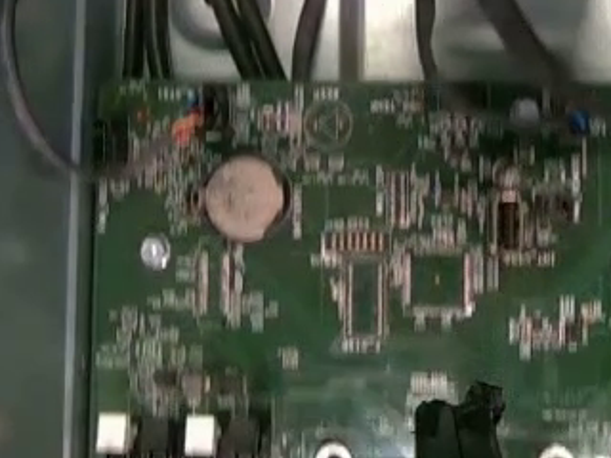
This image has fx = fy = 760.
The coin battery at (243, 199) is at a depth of 192 millimeters.
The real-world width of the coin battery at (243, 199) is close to 21 millimeters.
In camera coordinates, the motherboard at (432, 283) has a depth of 196 millimeters.
